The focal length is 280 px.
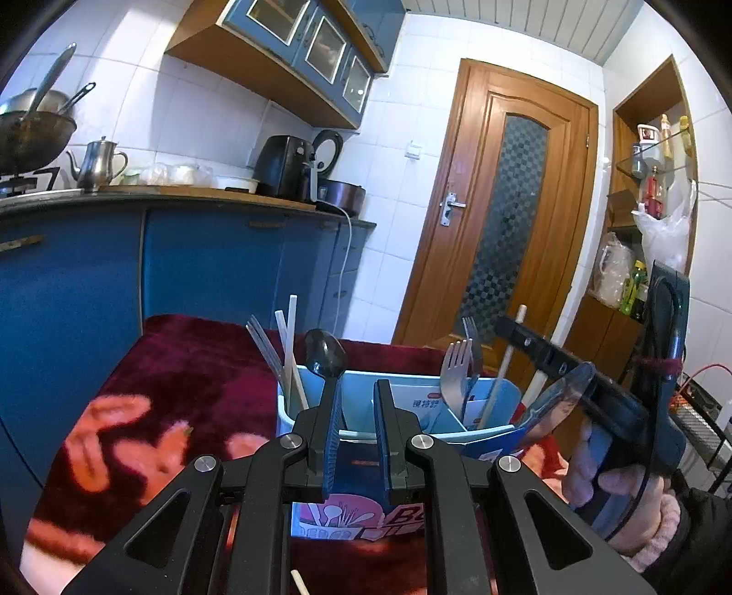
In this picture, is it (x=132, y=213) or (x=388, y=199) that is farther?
(x=388, y=199)

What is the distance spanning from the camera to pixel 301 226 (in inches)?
34.90

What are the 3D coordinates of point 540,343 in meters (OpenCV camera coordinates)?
(0.122, 0.020, 0.163)

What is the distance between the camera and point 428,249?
4.637 feet

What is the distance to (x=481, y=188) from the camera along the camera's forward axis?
4.081ft

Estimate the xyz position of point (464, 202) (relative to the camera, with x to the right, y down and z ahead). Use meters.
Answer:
(0.530, -0.567, 1.290)

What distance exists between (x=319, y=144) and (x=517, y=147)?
3.396 feet

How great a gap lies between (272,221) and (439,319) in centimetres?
105.2

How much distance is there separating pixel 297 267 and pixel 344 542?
34.86 inches

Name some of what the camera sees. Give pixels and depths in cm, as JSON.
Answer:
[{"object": "dark red plush cloth", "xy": [182, 366], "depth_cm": 28.9}, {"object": "chopstick", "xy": [496, 384], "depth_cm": 21.7}, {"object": "wooden door", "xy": [512, 219], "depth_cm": 124.0}, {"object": "light blue utensil holder", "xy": [284, 414], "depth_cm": 12.6}, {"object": "black spoon", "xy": [326, 357], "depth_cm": 18.2}]

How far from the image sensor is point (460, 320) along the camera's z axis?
1455 millimetres

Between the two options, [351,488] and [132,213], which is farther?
[132,213]

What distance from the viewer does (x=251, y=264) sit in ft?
2.35

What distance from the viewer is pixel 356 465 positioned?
0.12m

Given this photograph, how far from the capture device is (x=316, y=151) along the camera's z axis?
1.25m

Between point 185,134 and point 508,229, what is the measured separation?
1.52m

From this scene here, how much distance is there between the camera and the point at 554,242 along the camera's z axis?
118.4 cm

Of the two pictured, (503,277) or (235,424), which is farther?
(503,277)
